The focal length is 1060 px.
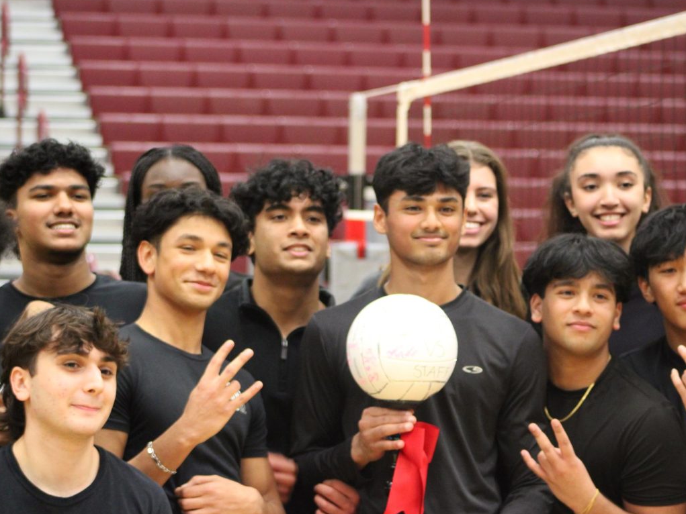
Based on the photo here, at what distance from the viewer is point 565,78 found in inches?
512

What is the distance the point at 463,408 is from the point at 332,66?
34.6 ft

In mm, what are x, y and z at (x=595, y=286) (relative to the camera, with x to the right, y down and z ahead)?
(905, 107, 3769)

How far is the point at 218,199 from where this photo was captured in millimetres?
3754

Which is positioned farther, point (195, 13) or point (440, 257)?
point (195, 13)

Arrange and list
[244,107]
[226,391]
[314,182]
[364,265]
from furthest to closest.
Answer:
[244,107], [364,265], [314,182], [226,391]

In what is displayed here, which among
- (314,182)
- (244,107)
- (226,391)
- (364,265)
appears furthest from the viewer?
(244,107)

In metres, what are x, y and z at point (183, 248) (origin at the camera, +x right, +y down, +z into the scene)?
(-0.55, -0.03, 3.63)

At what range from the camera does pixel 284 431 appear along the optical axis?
396 cm

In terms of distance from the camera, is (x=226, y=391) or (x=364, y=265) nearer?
(x=226, y=391)

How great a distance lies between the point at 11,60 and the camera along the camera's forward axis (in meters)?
13.1

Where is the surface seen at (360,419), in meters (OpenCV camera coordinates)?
(0.06, 0.53, 3.41)

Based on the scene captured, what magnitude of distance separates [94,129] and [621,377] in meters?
9.20

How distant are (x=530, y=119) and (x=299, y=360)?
8.96 meters

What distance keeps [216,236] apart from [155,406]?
0.65 meters

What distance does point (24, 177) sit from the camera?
13.8 ft

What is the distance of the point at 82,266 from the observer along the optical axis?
4147 mm

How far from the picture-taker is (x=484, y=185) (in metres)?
4.75

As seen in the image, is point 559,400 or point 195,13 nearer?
point 559,400

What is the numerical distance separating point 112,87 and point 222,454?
32.0ft

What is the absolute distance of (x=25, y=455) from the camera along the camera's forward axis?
9.80 ft

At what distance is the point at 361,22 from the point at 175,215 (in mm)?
11533

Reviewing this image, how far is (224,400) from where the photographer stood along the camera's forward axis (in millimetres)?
3220
